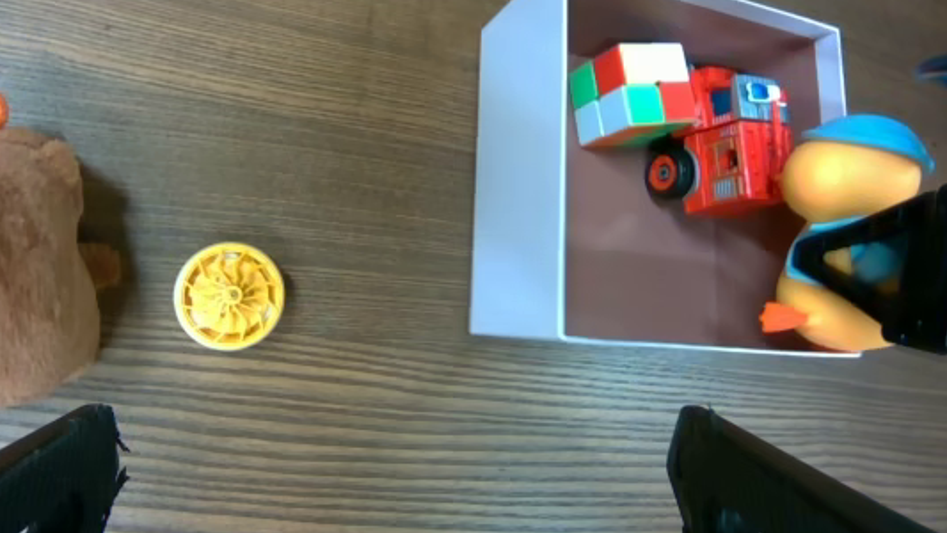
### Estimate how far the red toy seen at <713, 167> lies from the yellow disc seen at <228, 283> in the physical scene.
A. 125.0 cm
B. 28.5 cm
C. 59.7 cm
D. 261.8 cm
B.

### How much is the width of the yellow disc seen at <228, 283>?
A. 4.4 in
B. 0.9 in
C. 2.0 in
C.

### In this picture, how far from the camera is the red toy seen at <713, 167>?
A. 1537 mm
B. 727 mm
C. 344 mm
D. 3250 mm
C.

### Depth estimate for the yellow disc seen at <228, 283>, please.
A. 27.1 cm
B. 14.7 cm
A.

